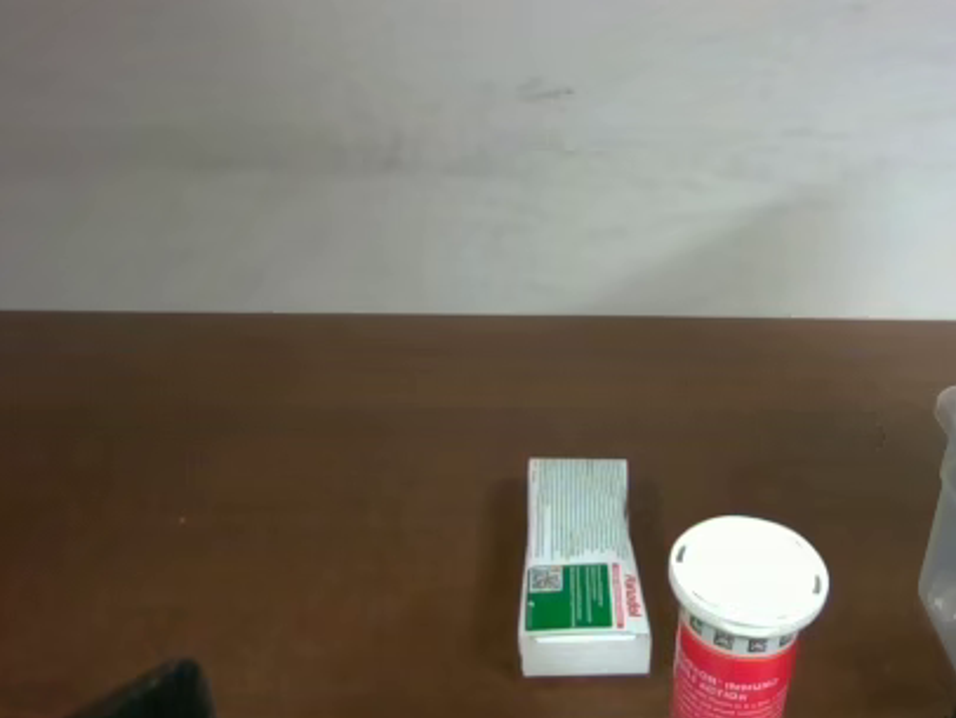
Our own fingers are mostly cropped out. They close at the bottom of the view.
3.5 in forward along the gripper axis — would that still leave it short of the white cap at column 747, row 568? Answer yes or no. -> no
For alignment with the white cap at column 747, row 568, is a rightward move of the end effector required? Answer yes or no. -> yes
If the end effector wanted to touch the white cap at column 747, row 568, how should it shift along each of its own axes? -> right by 1.4 in / down by 1.1 in / forward by 2.5 in
